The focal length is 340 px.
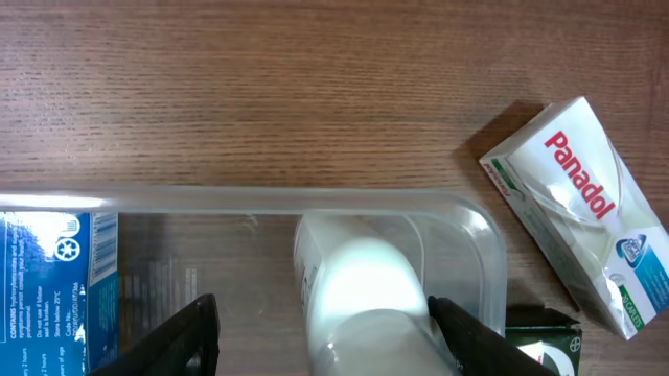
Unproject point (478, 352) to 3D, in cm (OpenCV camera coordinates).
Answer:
(2.9, 3.2, 6.6)

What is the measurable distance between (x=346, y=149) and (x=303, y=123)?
1.01 inches

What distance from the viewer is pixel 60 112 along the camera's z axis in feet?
0.517

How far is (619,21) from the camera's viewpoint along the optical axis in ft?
0.623

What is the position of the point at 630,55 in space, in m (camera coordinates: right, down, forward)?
(0.171, -0.075, 0.192)

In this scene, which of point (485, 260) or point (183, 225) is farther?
point (485, 260)

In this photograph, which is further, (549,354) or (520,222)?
(520,222)

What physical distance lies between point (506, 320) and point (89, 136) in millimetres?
229

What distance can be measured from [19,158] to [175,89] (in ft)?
0.256

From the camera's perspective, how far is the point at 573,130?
6.38 inches

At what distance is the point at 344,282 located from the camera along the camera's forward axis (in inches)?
3.19

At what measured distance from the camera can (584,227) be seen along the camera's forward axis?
16.4 cm

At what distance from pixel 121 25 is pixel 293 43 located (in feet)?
0.265

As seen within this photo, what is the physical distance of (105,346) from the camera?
5.99 inches

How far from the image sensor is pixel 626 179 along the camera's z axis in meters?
0.166

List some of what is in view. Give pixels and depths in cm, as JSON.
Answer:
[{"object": "white Panadol box", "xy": [575, 209], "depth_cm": 16.3}, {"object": "dark green box", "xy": [544, 339], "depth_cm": 16.7}]

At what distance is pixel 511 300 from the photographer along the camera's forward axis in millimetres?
194
